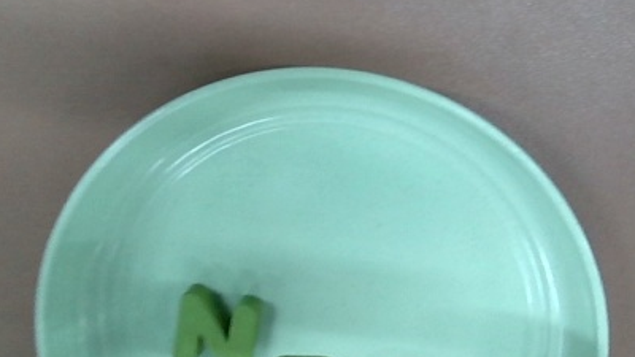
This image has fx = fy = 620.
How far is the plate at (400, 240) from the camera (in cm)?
20.6
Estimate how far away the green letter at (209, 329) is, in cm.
23.2
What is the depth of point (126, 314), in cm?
23.4
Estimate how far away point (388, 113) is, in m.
0.208
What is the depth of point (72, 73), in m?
0.222
